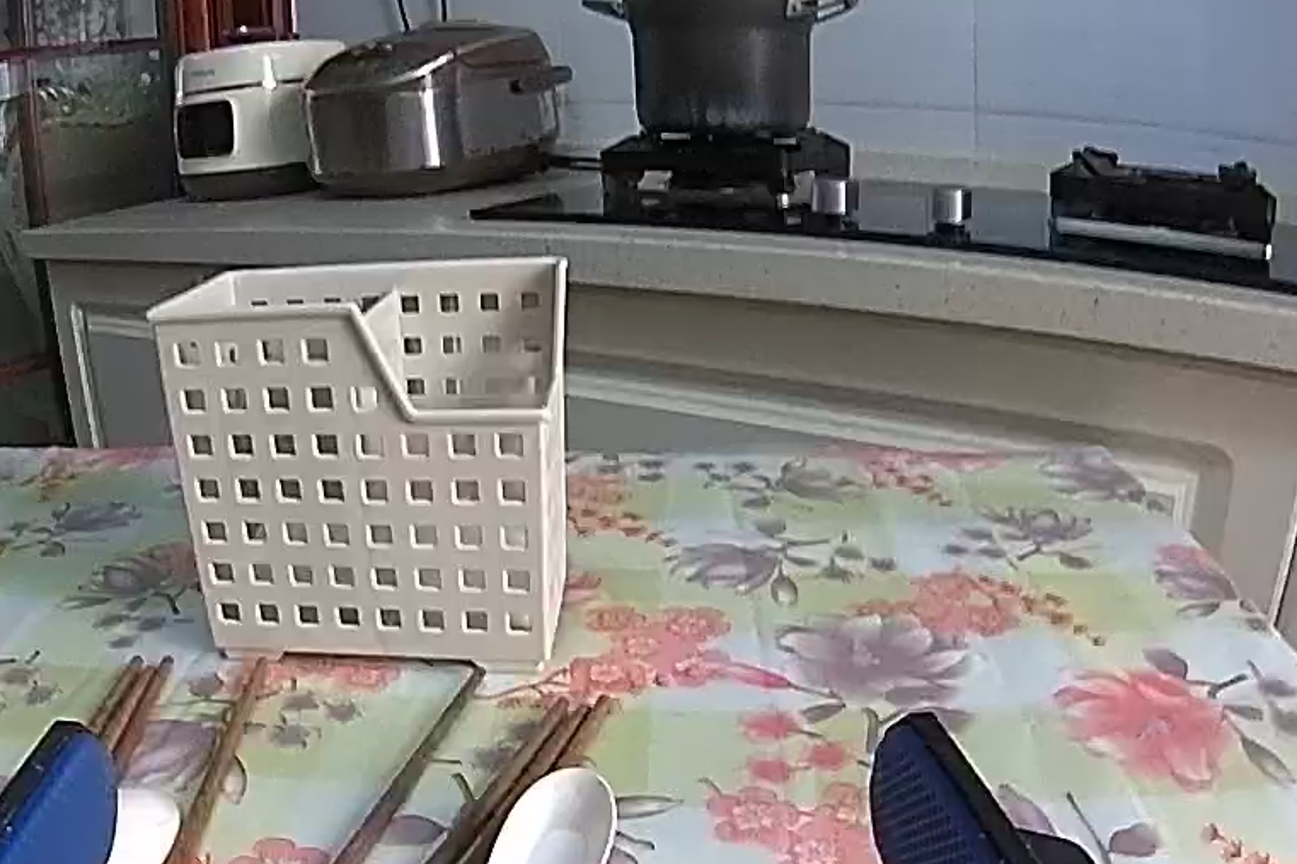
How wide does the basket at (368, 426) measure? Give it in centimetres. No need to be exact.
about 15 cm
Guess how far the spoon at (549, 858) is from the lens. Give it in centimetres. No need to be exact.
about 29 cm
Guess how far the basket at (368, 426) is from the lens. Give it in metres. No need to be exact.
about 0.38 m
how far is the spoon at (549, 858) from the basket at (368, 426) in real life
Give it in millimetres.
about 166 mm
